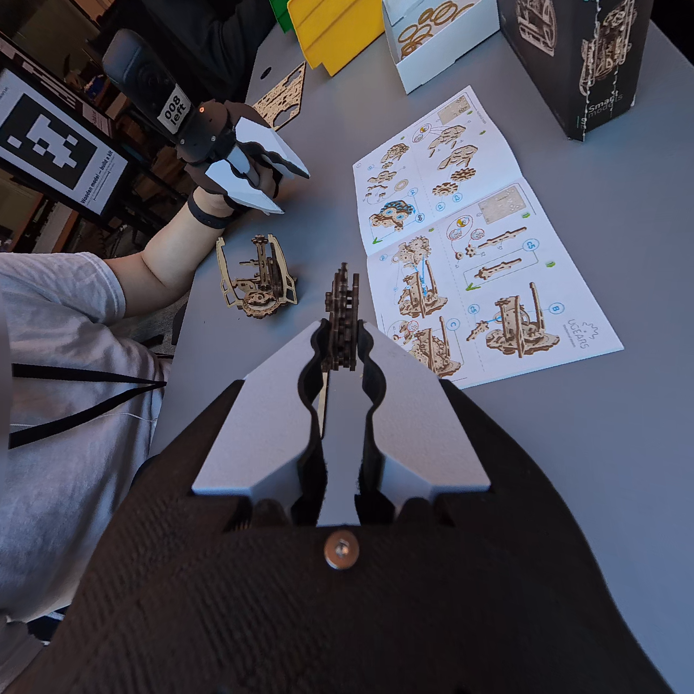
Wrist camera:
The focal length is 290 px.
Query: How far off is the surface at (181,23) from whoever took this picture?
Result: 765 mm
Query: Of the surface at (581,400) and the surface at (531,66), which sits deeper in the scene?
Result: the surface at (531,66)
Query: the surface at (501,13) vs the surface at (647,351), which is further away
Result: the surface at (501,13)
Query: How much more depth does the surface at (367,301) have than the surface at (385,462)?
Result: 205 mm
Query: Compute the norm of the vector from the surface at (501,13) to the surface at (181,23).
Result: 924 mm
